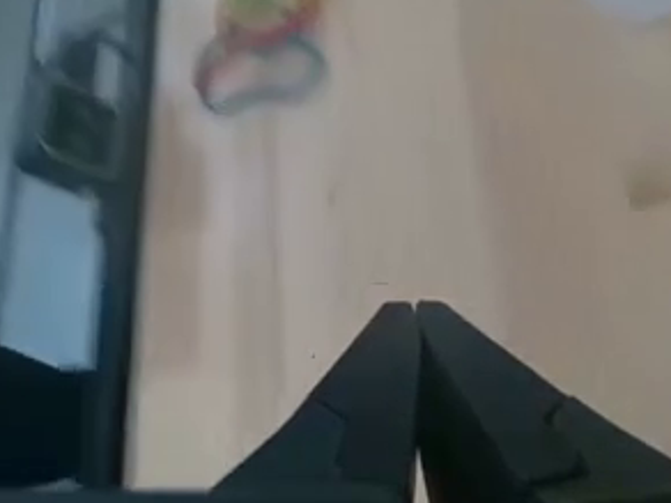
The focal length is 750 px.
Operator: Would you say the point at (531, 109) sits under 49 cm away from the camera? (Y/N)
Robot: Y
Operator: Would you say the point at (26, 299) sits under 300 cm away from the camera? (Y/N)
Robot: Y
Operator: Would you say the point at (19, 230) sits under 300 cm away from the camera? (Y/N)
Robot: Y
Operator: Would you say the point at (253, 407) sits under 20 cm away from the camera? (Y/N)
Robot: N
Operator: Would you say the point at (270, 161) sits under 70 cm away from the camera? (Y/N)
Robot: Y
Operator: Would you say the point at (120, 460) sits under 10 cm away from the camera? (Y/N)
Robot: N
